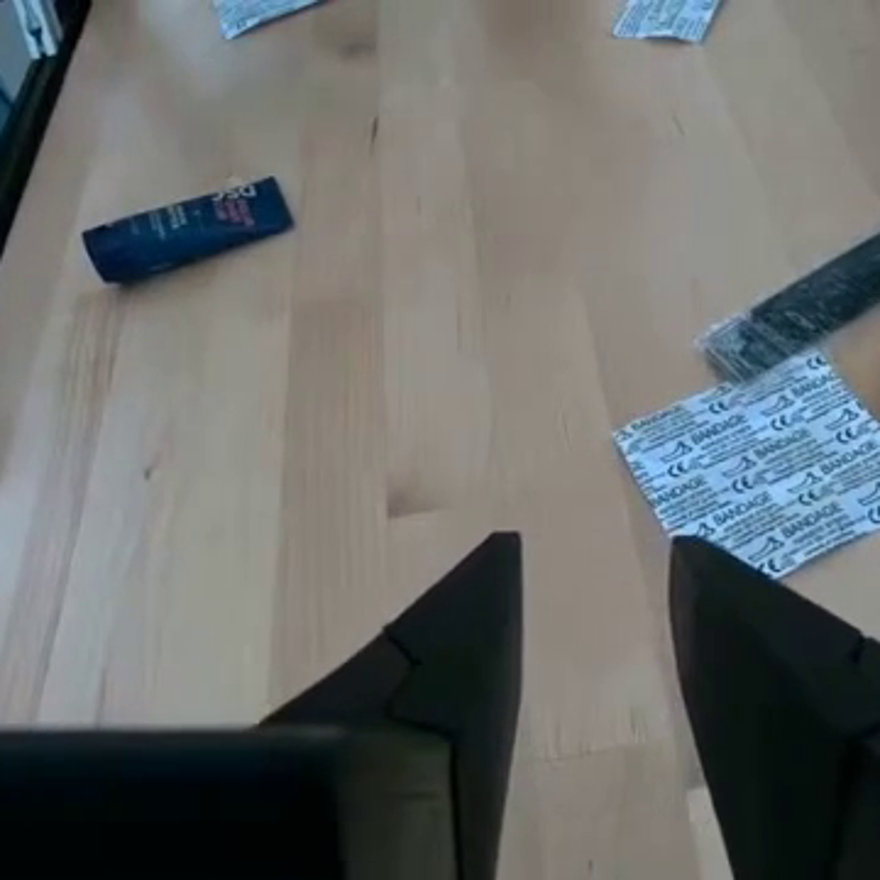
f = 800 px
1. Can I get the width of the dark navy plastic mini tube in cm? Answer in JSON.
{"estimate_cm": 3.1}
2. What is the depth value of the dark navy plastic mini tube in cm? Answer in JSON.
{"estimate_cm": 41.1}
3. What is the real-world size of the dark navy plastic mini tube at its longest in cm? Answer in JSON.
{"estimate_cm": 10.2}
